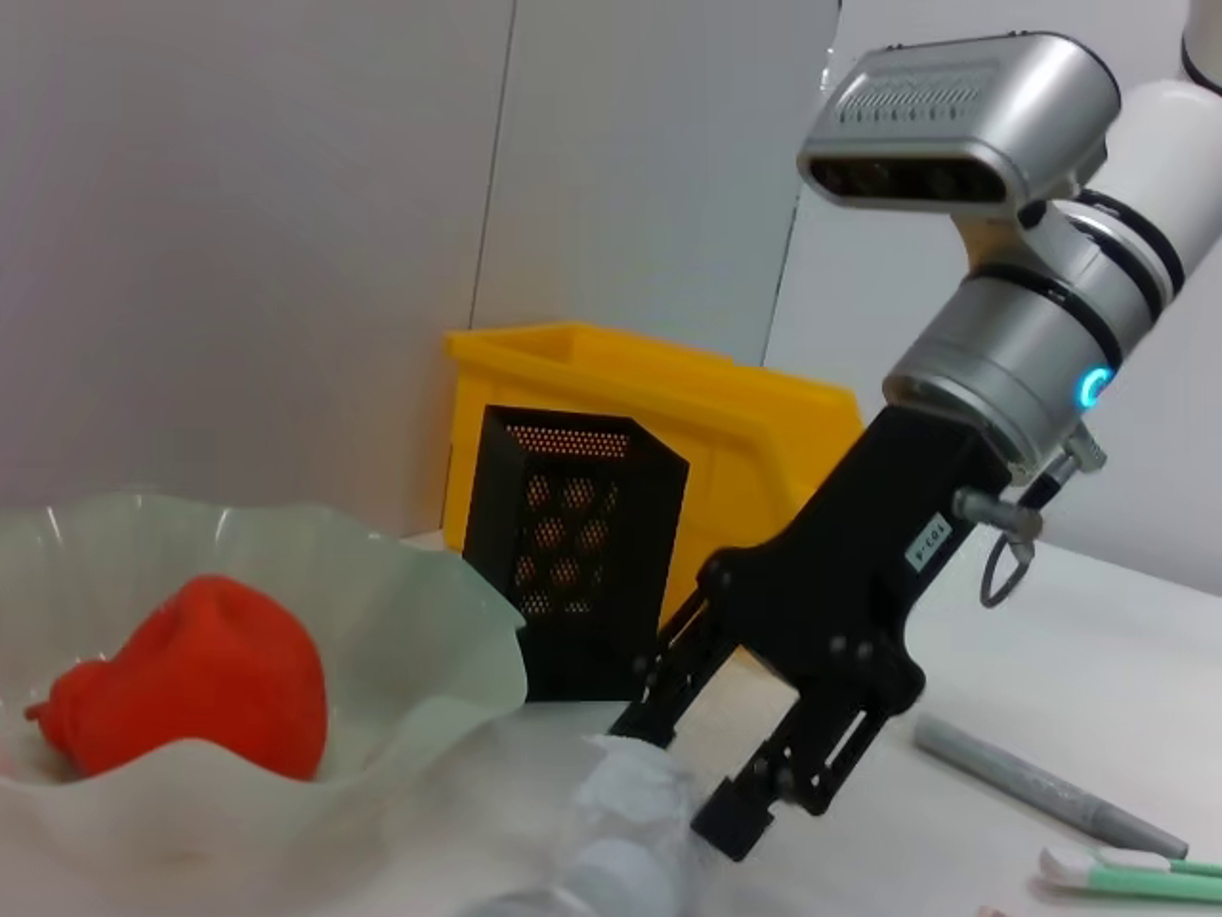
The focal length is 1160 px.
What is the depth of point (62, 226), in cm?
43.1
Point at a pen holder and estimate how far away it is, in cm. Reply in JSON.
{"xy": [575, 491], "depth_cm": 46.3}
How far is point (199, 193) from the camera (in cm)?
47.6
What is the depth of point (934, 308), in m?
0.923
